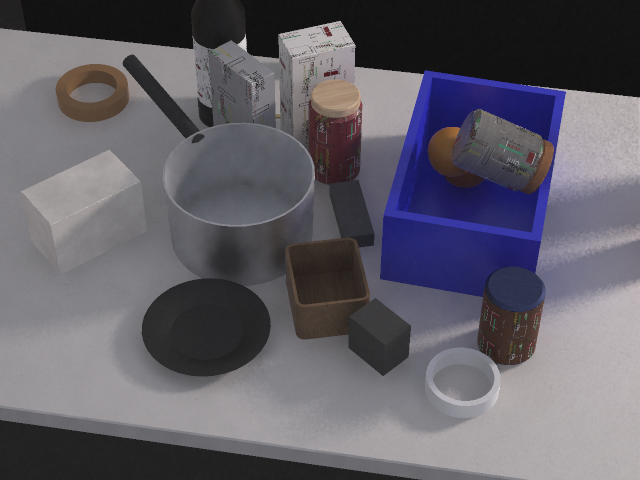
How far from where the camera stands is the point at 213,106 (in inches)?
75.88

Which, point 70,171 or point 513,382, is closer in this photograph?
point 513,382

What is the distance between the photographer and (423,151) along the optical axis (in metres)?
1.96

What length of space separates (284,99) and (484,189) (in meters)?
0.31

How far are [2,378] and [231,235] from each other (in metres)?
0.34

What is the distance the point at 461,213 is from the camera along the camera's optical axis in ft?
6.17

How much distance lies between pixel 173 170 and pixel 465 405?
20.10 inches

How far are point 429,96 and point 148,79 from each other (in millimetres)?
395

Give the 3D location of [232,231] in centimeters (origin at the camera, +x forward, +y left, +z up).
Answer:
(171.0, 11.1, 1.1)

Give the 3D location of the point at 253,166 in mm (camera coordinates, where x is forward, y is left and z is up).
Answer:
(1892, 93, 103)

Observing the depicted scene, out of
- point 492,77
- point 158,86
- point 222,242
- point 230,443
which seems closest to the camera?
point 230,443

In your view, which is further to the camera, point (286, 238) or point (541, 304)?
point (286, 238)

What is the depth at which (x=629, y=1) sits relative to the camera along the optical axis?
229.8 centimetres

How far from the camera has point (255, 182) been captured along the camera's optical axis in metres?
1.91

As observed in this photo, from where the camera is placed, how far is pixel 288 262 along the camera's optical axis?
5.682 feet

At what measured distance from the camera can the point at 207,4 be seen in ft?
6.11

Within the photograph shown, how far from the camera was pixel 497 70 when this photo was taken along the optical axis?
2448mm
